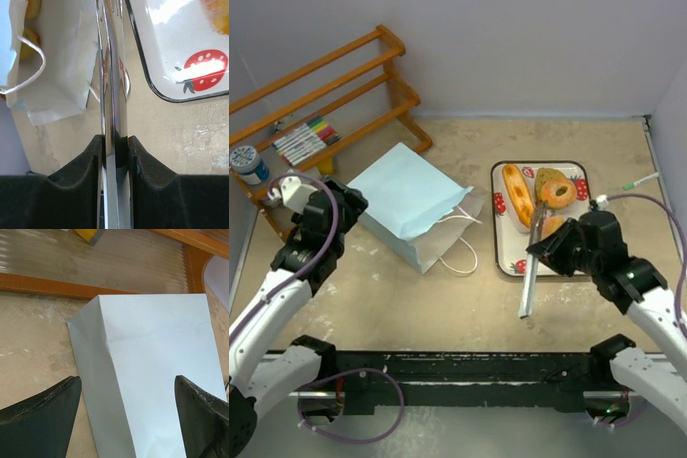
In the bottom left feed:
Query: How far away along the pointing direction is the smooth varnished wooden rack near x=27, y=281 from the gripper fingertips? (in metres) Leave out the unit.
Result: 0.163
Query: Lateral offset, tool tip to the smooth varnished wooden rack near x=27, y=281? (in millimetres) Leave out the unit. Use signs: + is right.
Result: -138
